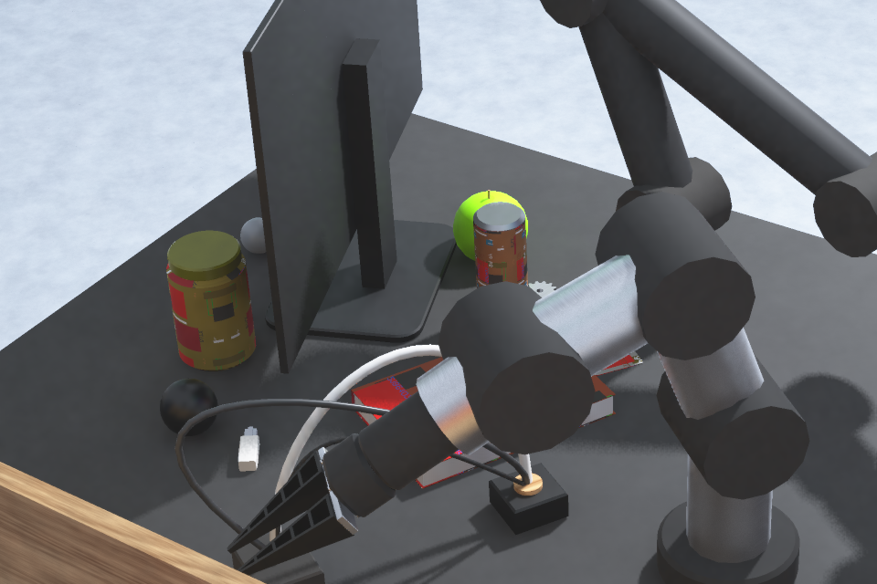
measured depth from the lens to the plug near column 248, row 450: 2.06 meters
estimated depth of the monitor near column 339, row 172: 2.16 meters
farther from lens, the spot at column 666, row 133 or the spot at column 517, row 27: the spot at column 517, row 27
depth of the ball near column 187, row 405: 2.07 meters
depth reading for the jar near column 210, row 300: 2.13 meters
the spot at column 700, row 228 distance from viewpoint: 1.69 meters
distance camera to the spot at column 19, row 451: 2.10 meters
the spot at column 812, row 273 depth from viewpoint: 2.28 meters
